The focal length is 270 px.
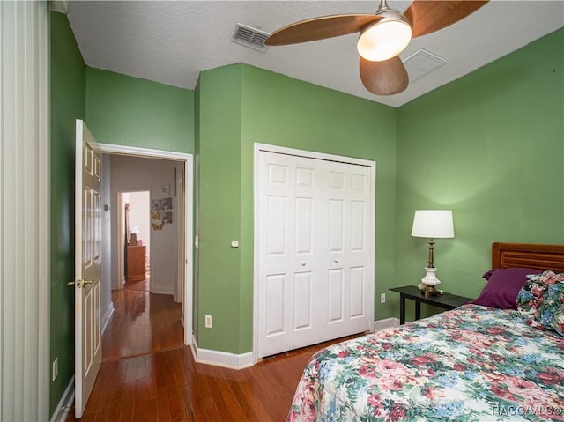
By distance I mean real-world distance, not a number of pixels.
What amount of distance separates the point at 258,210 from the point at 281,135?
792 mm

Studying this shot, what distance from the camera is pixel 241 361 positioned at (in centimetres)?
244

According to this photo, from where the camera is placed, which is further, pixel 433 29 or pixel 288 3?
pixel 288 3

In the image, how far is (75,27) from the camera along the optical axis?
6.65 feet

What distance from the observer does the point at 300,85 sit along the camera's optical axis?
282 cm

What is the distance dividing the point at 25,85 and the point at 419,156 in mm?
3353

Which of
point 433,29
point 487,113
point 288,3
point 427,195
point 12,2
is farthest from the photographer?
point 427,195

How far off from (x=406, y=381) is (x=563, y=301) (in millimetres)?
1265

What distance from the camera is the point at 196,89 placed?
2.89 m

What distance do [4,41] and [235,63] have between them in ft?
5.91

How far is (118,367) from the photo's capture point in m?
2.43

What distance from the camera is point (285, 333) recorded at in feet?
8.82

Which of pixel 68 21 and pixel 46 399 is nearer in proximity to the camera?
pixel 46 399

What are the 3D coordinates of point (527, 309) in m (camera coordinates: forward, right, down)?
(1.79, 1.63, 0.65)

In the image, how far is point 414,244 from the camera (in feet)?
10.4

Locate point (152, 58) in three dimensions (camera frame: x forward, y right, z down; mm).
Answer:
(2408, -1151, -1359)

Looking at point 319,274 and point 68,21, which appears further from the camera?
point 319,274

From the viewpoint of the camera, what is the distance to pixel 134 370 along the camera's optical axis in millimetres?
2393

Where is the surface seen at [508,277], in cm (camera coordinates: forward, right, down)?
(206, 173, 50)

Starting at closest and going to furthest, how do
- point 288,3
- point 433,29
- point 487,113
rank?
point 433,29 → point 288,3 → point 487,113

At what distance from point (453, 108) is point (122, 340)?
171 inches

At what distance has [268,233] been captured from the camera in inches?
103

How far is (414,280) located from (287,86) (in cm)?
259
